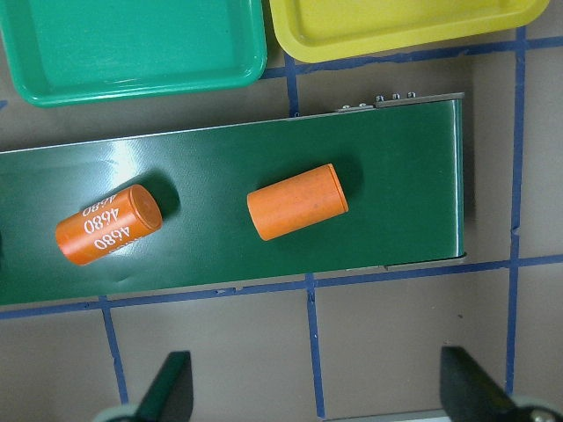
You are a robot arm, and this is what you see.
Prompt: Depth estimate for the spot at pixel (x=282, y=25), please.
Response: I'd say 38.4cm.

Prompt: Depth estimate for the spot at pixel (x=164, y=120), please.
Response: I'd say 43.5cm.

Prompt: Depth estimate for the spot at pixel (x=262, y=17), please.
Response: I'd say 38.8cm.

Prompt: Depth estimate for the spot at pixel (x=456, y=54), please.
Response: I'd say 41.7cm.

